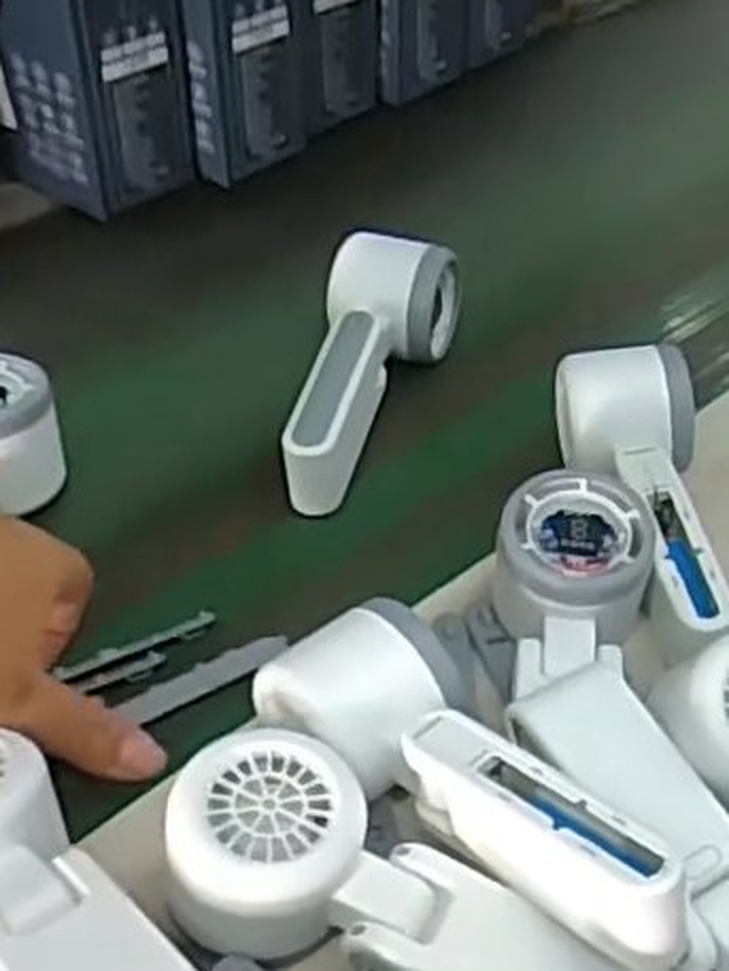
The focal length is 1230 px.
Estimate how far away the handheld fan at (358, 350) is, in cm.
57.9
